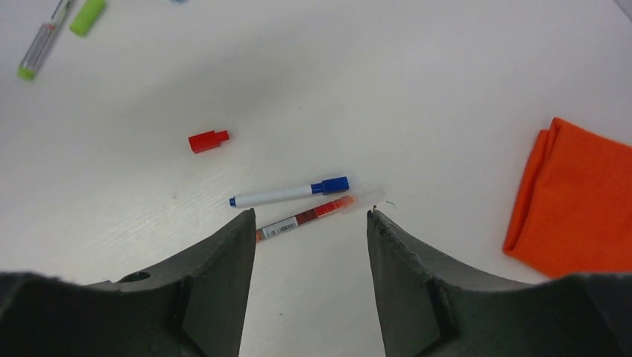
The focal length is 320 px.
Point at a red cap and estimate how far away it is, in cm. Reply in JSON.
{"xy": [205, 141], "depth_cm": 28.3}
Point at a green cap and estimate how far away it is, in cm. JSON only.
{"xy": [91, 16], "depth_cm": 29.7}
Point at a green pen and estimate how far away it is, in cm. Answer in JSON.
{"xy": [31, 62], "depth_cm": 28.3}
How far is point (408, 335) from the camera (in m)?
0.084
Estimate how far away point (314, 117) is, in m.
0.309
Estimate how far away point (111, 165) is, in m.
0.276
